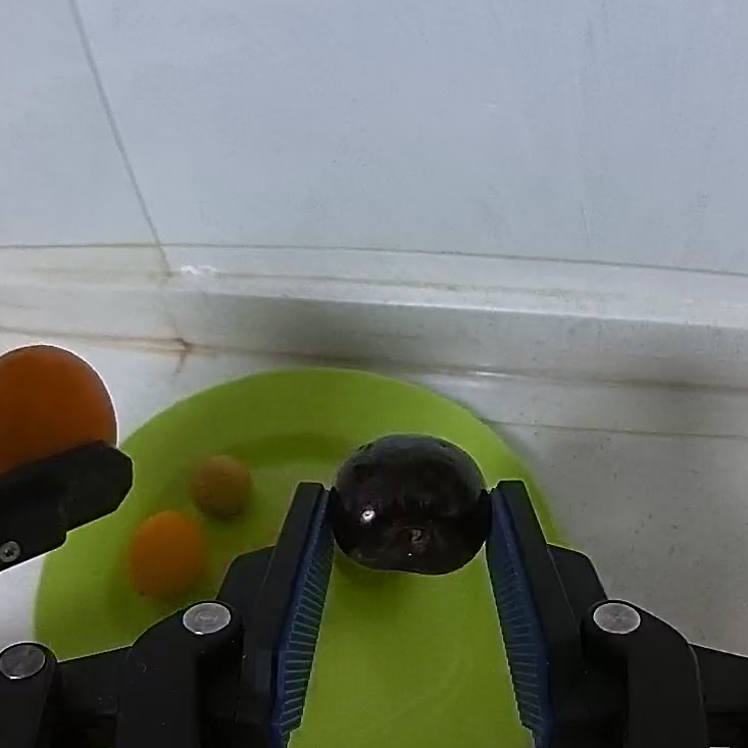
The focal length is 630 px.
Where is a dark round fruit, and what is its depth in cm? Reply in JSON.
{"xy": [408, 496], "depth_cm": 11.0}
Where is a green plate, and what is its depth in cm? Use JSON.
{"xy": [408, 732], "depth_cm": 18.7}
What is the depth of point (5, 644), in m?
0.220
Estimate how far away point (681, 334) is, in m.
0.269
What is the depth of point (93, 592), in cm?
22.7
